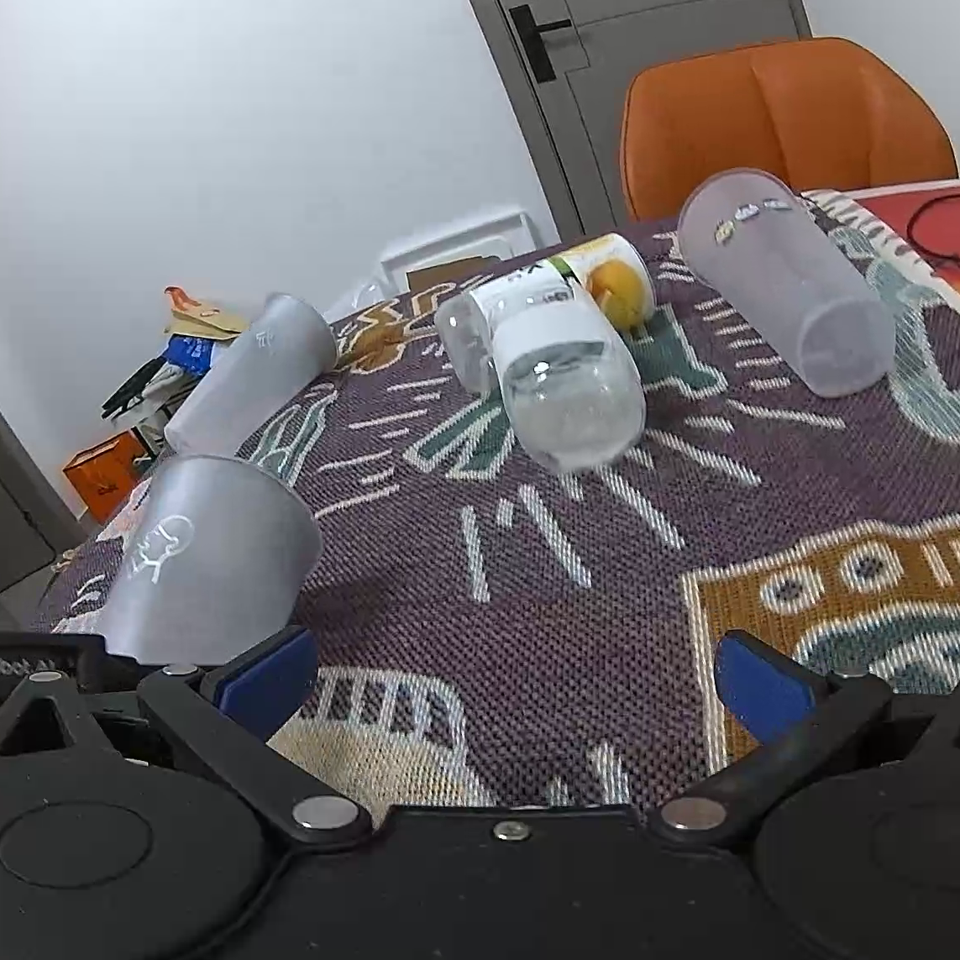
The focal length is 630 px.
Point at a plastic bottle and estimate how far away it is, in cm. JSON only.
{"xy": [569, 384], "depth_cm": 26.7}
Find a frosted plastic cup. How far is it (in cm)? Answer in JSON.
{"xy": [224, 548], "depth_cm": 21.7}
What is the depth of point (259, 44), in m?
1.39
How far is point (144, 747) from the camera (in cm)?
7.4
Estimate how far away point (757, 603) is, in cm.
19.8
